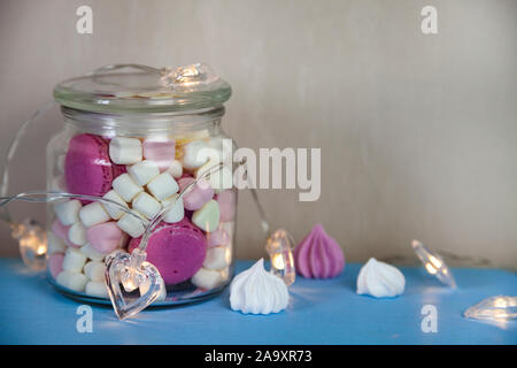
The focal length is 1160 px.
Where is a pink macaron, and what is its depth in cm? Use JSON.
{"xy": [175, 250], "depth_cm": 64.2}
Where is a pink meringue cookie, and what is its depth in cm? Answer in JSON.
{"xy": [318, 255], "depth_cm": 71.7}
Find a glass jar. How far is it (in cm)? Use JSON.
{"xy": [141, 177], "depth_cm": 63.7}
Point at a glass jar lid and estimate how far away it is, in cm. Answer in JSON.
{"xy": [144, 89], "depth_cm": 66.1}
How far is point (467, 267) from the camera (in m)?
0.761
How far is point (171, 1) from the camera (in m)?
0.727
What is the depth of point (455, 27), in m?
0.732
